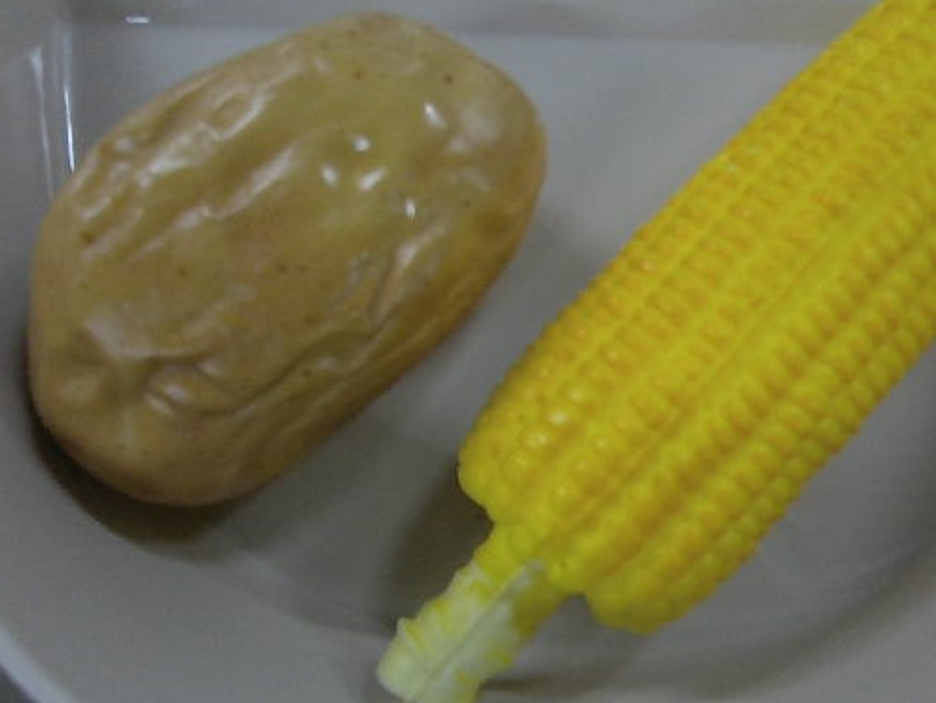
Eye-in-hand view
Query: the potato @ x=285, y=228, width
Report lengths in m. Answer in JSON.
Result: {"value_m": 0.058}
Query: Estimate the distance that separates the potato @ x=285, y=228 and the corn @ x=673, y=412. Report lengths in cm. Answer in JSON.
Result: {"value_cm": 6.5}
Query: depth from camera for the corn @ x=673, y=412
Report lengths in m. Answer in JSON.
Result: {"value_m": 0.131}
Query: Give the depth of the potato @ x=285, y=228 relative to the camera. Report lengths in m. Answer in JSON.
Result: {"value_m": 0.134}
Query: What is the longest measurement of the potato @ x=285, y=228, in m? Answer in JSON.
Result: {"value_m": 0.091}
